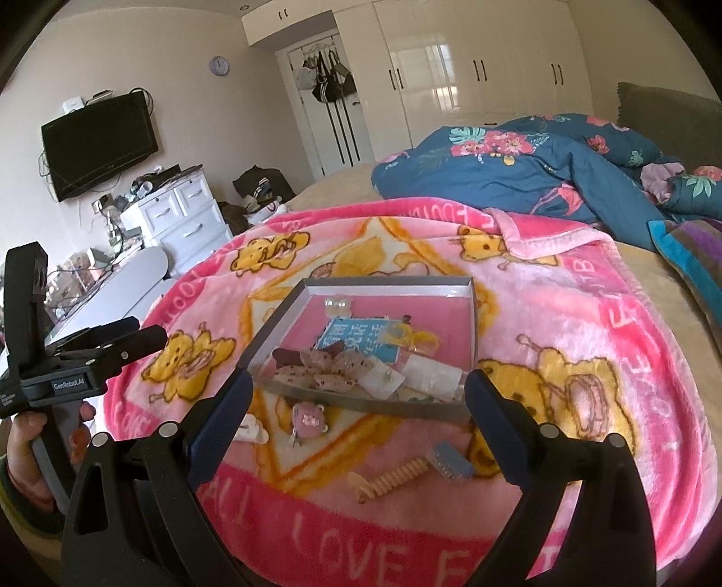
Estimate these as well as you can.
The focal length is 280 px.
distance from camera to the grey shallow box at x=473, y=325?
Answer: In this image, the depth of the grey shallow box at x=473, y=325 is roughly 345 mm.
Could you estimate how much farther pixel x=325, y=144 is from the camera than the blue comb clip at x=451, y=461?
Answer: Relative to the camera, pixel x=325, y=144 is deeper than the blue comb clip at x=451, y=461 by 2943 mm.
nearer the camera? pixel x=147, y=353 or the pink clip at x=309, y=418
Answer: Of pixel x=147, y=353 and the pink clip at x=309, y=418, the one in front from the camera's view is pixel x=147, y=353.
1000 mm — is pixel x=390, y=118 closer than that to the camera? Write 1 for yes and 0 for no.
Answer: 0
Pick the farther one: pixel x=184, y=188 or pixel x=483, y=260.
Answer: Comparing pixel x=184, y=188 with pixel x=483, y=260, the object at greater depth is pixel x=184, y=188.
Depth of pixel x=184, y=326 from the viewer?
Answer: In this image, the depth of pixel x=184, y=326 is roughly 533 mm.
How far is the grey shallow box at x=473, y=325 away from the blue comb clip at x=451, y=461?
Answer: Taking depth into account, the grey shallow box at x=473, y=325 and the blue comb clip at x=451, y=461 are 189 mm apart.
